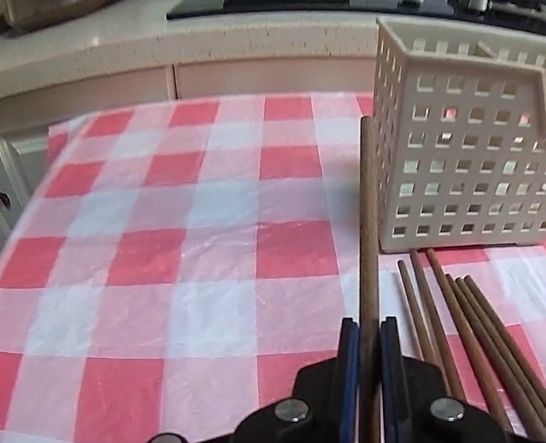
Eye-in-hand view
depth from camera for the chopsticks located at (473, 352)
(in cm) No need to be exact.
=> 21 centimetres.
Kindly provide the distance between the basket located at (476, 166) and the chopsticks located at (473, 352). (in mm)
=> Looks like 114 millimetres.
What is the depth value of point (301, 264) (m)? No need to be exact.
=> 0.28 metres or so.
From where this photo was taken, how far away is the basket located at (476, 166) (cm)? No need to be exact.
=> I'd say 23 centimetres.
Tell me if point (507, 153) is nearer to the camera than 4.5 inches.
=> No
